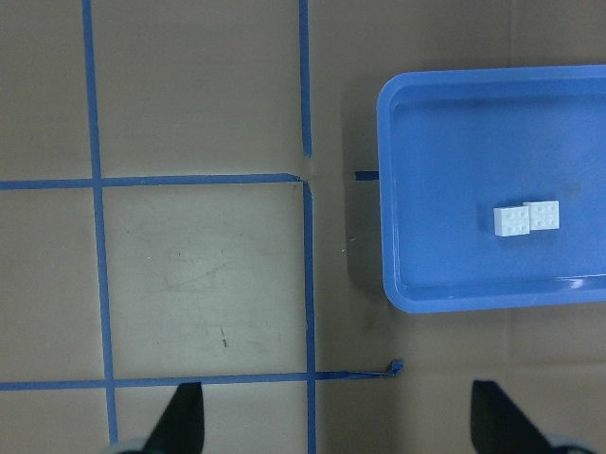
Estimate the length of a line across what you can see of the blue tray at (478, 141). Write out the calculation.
Real size: about 26.2 cm
Edge pixels: (490, 70), (499, 306)
Apparent size = sqrt((499 - 490)^2 + (306 - 70)^2) = 236 px
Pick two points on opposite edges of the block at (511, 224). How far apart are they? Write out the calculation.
Real size: about 3.1 cm
Edge pixels: (511, 207), (512, 235)
Apparent size = sqrt((512 - 511)^2 + (235 - 207)^2) = 28 px
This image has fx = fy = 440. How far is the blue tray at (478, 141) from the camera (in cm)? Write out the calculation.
Distance from the camera = focal length * real size / apparent size = 440 * 26.2 / 236 = 48.8 cm
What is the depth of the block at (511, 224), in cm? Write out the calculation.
Distance from the camera = focal length * real size / apparent size = 440 * 3.1 / 28 = 48.7 cm
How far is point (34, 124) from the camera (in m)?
0.494
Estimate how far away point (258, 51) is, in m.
0.496
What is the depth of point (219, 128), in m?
0.502
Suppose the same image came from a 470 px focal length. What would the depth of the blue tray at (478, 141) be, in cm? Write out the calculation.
Distance from the camera = focal length * real size / apparent size = 470 * 26.2 / 236 = 52.2 cm
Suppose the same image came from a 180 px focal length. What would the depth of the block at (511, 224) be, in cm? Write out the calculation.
Distance from the camera = focal length * real size / apparent size = 180 * 3.1 / 28 = 19.9 cm
